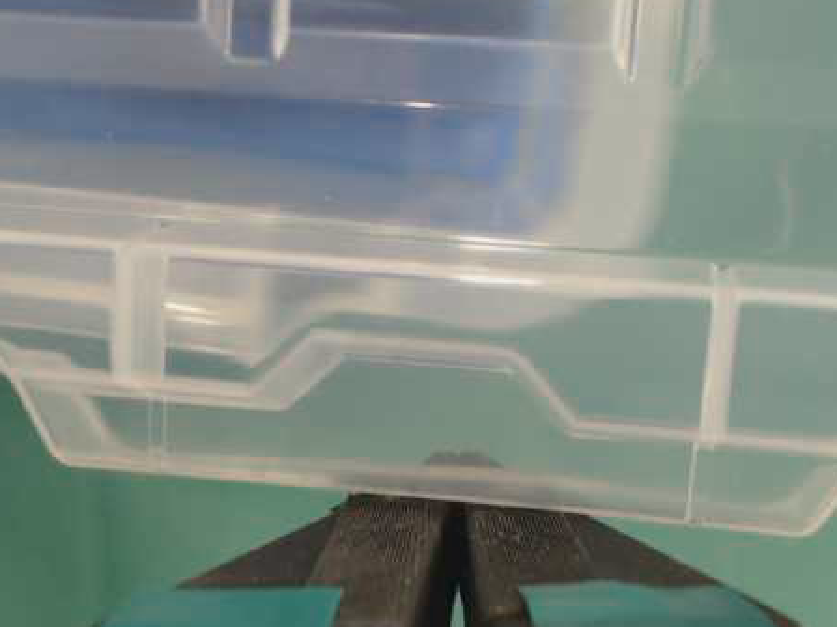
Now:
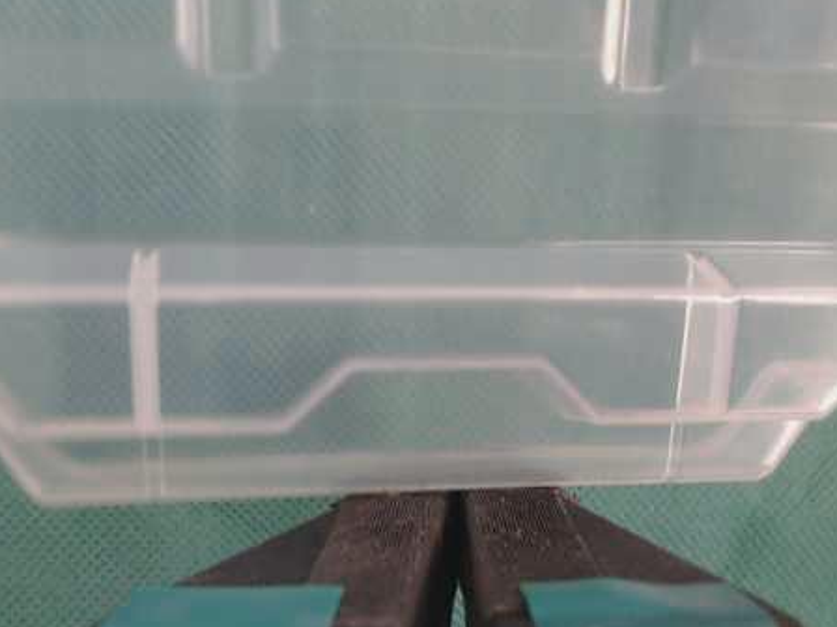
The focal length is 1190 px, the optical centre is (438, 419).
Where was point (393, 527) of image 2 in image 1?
on the gripper
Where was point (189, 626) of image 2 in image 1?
on the gripper
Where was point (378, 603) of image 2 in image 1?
on the gripper
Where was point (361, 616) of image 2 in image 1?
on the gripper
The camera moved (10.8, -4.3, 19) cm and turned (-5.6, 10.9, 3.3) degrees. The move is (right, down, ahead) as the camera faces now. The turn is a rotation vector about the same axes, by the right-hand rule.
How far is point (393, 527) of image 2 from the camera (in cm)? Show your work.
Same point in image 1: it moves with the camera, so can't triangulate
Estimated depth ≈ 11.2 cm
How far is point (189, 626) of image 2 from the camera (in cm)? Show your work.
Same point in image 1: it moves with the camera, so can't triangulate
Estimated depth ≈ 8.2 cm
